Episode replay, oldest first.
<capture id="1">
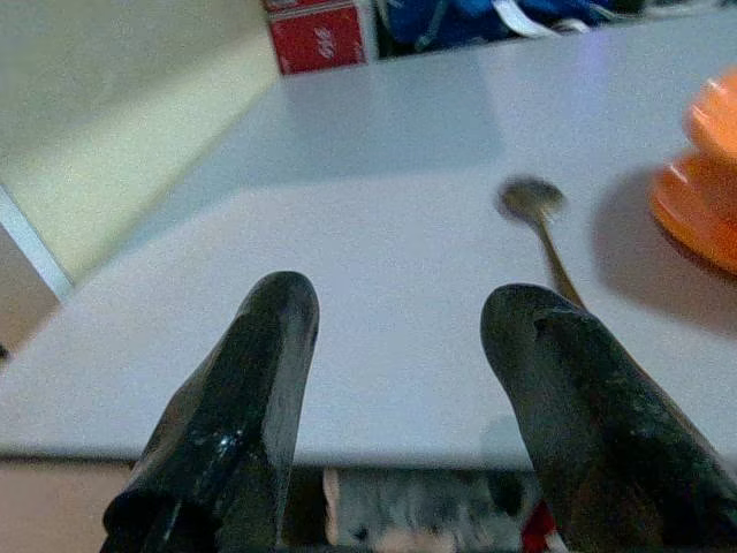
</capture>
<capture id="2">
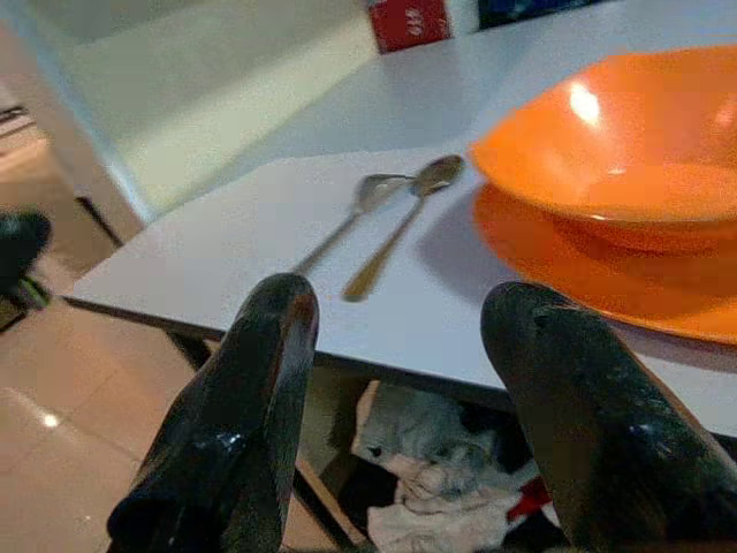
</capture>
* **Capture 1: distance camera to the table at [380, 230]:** 32.9cm.
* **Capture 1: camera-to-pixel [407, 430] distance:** 20.0cm.
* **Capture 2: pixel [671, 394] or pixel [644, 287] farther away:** Pixel [644, 287].
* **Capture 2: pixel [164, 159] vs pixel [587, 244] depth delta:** 30.3cm.
